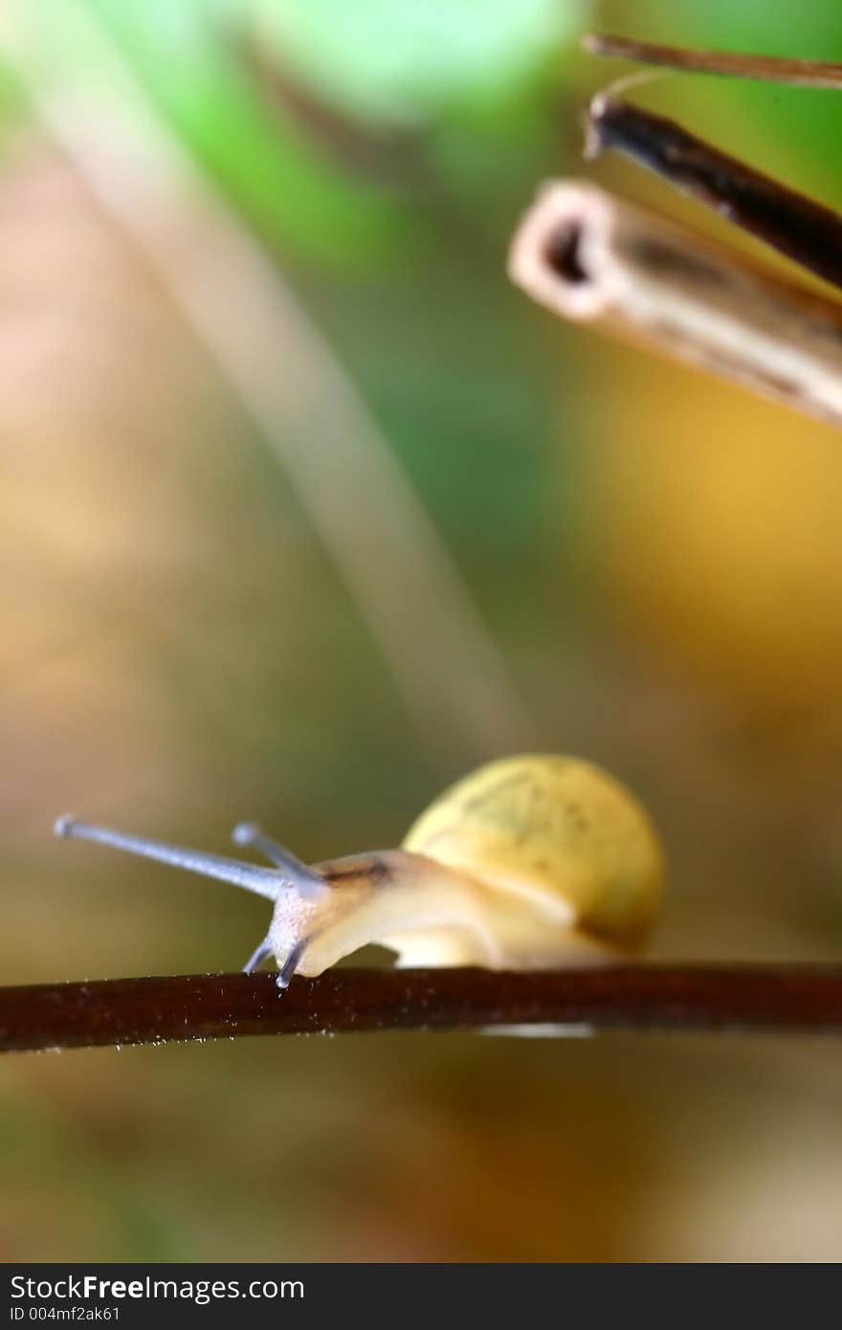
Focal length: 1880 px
Input: If you measured the snail located at x=460, y=878 with a tape, what would you get along its longest side? Reply in plain English.
Output: 0.035m end to end.
Input: Measure how far the snail located at x=460, y=878 and the yellow shell located at x=552, y=842 are from each other. Reply in plain English.
Output: 0.006m
